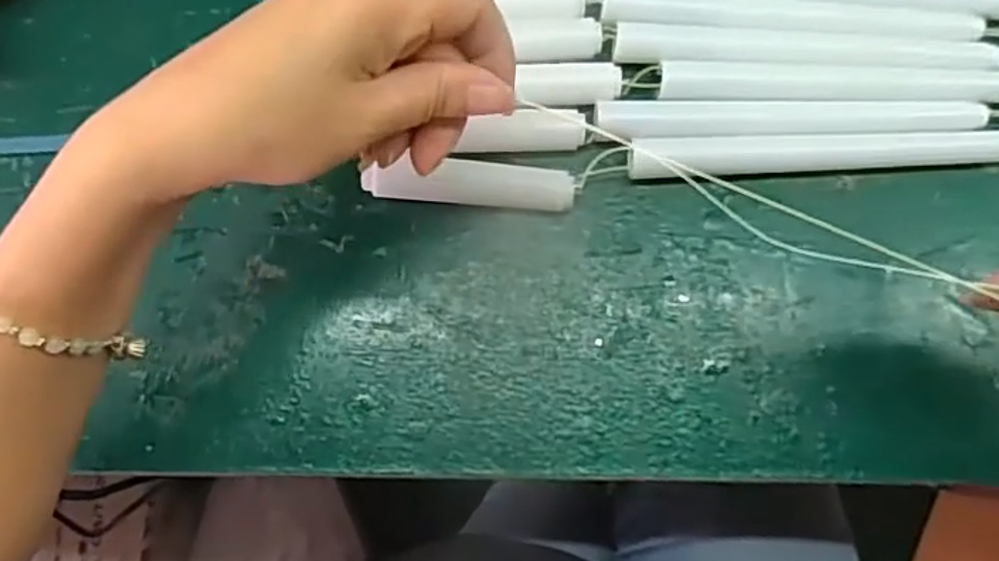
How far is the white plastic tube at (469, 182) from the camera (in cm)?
34.5
